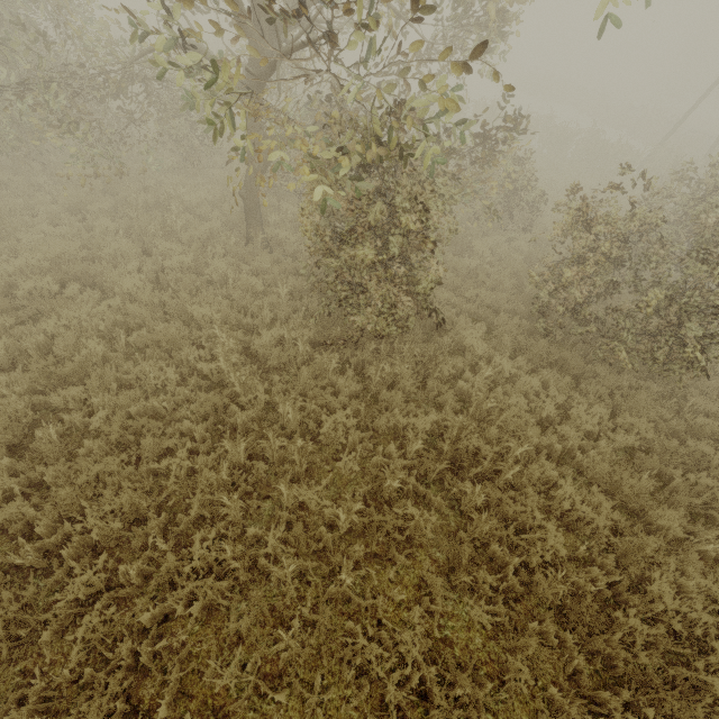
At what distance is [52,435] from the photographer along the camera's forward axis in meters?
5.16

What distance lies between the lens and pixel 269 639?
414 cm

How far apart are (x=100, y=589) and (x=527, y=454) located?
6.19m

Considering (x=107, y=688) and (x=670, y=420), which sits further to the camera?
(x=670, y=420)

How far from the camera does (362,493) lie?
5.41 m

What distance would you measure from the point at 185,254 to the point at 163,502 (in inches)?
246

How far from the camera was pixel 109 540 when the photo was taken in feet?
15.1

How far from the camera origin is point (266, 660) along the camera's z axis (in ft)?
13.2

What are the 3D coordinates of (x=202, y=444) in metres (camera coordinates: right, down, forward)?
(-2.39, 1.29, 5.49)

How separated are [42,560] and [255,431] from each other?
2.80m

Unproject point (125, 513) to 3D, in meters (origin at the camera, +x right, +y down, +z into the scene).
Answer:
(-2.94, 1.94, 4.51)

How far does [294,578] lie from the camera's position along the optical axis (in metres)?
4.61

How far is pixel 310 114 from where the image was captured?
10.7 meters

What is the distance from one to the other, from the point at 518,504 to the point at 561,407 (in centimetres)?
311

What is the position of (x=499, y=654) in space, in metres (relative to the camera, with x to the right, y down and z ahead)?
(1.69, 3.55, 4.33)

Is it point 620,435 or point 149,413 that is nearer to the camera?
point 149,413

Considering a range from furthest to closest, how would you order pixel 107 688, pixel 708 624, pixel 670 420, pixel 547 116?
pixel 547 116 > pixel 670 420 > pixel 708 624 > pixel 107 688

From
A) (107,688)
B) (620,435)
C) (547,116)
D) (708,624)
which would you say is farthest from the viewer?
(547,116)

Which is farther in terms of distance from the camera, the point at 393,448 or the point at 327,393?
the point at 327,393

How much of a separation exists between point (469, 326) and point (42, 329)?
8369 millimetres

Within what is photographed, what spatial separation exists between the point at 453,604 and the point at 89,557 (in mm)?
4519

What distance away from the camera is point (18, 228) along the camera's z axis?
8516 millimetres

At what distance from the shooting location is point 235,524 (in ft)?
16.1
